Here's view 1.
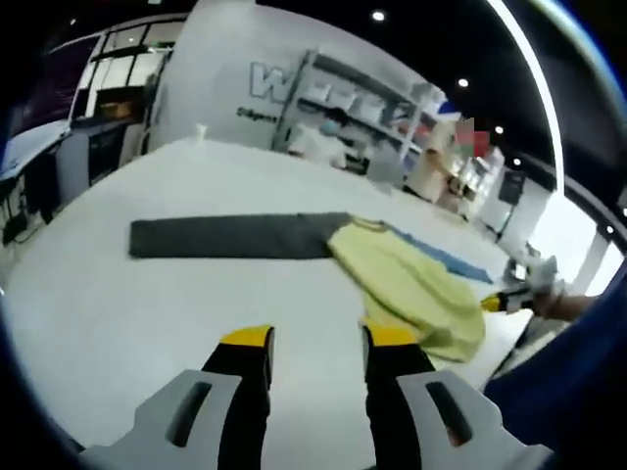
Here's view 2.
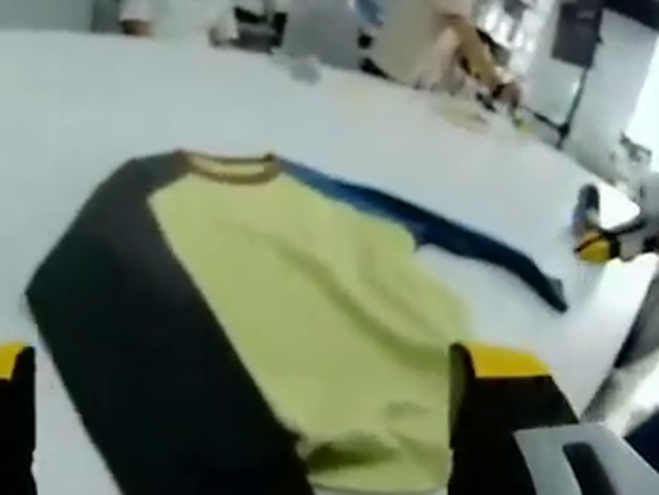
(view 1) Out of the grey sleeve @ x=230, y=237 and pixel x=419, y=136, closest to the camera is the grey sleeve @ x=230, y=237.
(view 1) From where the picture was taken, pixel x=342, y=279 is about 0.307 m away.
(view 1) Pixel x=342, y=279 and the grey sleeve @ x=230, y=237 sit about 0.181 m from each other.
